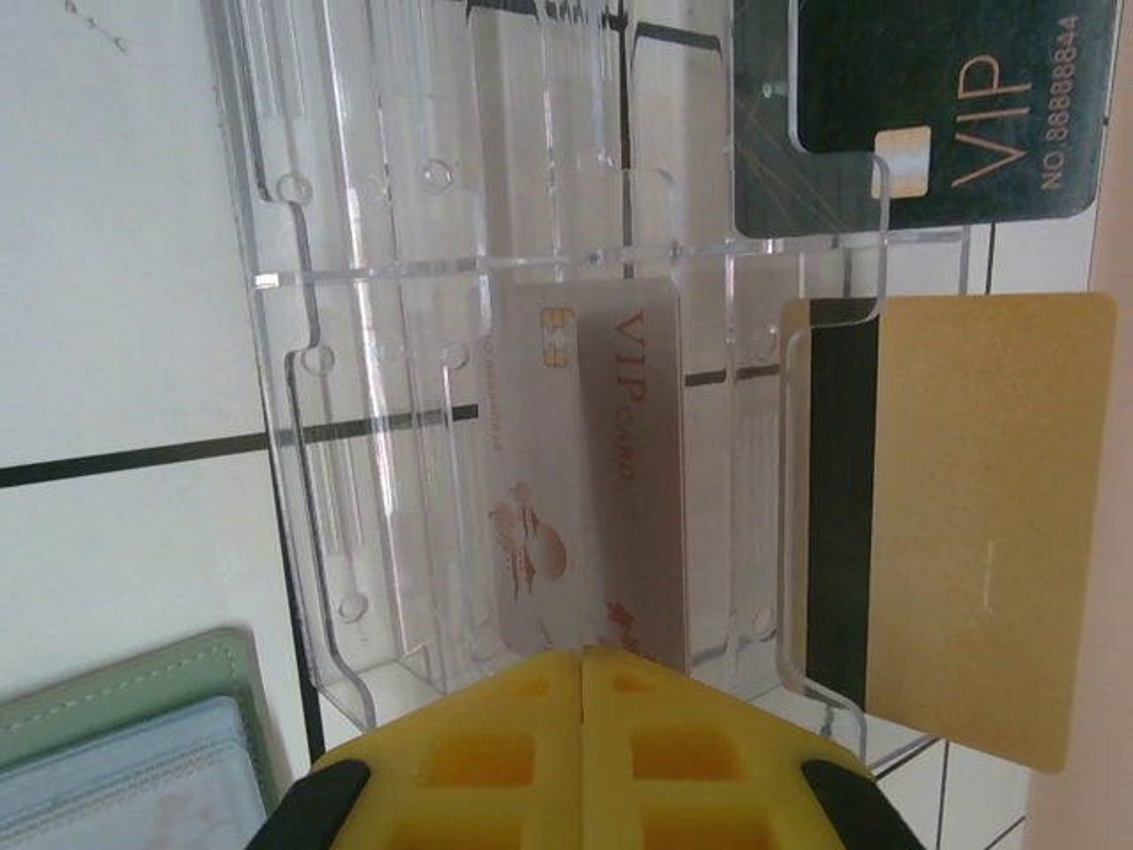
Q: What's the span of the tan-gold credit card @ 946,417 along its longest direction (inches)?
A: Around 3.3 inches
